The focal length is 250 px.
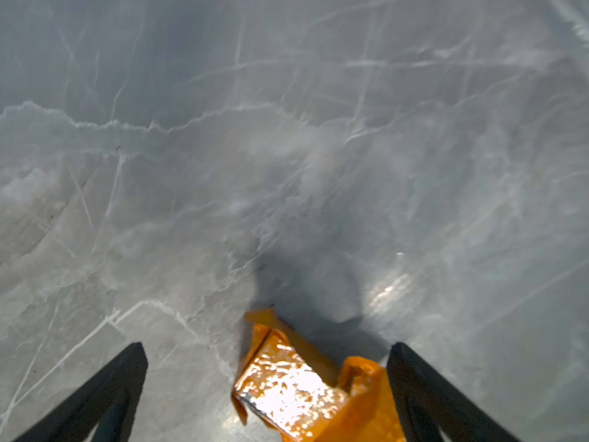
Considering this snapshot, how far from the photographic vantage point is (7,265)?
0.370 feet

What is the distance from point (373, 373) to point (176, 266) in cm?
9.8

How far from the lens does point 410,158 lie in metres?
0.112

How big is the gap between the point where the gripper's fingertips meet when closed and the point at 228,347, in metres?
0.036

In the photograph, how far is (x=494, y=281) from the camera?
0.397 feet

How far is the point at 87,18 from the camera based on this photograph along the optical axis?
0.099 m

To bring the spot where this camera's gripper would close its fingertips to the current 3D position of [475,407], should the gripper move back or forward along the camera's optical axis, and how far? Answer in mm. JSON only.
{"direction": "back", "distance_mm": 24}

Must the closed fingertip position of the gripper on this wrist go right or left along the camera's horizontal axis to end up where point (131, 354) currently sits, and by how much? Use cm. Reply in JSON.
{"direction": "left", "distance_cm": 4.5}

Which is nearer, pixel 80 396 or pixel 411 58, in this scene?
pixel 80 396

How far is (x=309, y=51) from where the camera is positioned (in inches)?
4.11

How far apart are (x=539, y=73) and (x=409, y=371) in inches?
4.69

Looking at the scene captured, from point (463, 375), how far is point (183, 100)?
0.573ft

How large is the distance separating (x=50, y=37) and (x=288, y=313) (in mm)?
163

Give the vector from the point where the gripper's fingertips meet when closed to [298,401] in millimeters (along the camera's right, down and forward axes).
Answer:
(14, 24, 14)

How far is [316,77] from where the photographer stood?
0.348 ft

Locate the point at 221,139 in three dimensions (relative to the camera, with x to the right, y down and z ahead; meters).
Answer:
(-0.034, -0.035, 0.108)

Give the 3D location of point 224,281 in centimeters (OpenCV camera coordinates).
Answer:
(-3.5, 2.7, 11.7)

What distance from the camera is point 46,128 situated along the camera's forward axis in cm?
10.4

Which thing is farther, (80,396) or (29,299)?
(29,299)

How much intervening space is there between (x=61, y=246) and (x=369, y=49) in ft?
0.552

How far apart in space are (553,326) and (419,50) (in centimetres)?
12.6

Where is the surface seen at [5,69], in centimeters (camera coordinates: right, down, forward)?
(-13.7, -6.7, 10.0)

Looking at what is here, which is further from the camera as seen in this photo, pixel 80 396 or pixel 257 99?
pixel 257 99

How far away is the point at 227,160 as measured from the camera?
0.358ft

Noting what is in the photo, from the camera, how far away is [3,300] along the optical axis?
11.5 centimetres
